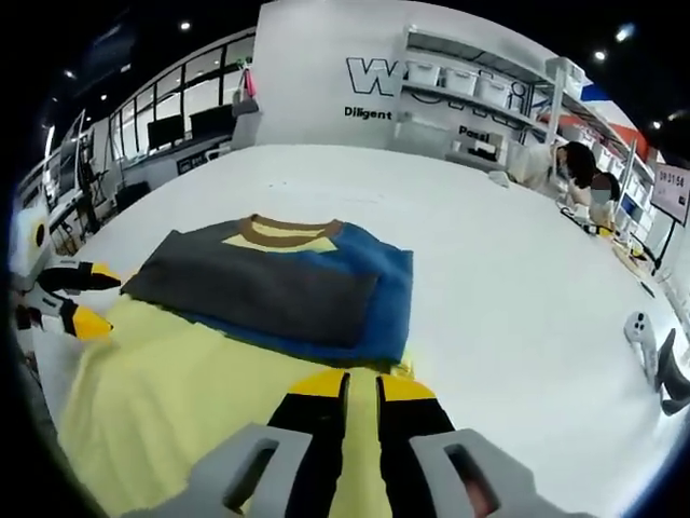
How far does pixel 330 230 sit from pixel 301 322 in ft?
0.470

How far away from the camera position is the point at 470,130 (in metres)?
1.974

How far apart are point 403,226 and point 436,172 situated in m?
0.452

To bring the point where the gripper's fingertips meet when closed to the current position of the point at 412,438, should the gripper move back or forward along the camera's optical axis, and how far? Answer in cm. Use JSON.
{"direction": "back", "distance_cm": 7.2}

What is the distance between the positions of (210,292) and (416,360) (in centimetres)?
19.1

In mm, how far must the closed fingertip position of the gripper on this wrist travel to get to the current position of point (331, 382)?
45

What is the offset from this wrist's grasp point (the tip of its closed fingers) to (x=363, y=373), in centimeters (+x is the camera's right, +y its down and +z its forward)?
(-0.8, 1.6, 1.9)

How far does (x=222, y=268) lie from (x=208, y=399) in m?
0.137

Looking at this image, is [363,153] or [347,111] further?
[347,111]

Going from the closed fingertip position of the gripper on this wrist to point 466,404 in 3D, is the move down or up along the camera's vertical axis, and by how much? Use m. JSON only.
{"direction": "down", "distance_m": 0.042}

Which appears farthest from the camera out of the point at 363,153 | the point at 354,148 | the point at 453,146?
the point at 453,146

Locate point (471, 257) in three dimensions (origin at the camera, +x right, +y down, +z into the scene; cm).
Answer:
(15.2, -1.8, 27.8)

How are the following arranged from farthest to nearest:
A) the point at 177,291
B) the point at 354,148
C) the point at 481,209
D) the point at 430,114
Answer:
the point at 430,114 → the point at 354,148 → the point at 481,209 → the point at 177,291

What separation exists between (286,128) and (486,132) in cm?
233.6

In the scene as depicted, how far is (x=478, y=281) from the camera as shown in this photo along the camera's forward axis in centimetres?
24.1

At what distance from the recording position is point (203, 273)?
200 mm

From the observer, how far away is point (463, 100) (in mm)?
1595

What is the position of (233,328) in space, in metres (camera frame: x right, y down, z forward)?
(-0.102, 0.047, 0.162)

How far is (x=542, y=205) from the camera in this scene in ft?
2.037

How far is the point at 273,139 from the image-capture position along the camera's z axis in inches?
90.84

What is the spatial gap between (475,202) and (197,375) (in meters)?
0.575

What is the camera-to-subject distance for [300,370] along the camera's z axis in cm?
14.7

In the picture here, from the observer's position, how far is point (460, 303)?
0.211m

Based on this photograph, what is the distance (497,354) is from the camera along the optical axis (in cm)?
16.4

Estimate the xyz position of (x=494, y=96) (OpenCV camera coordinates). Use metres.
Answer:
(1.182, -1.514, 1.274)

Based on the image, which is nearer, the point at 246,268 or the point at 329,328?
the point at 329,328
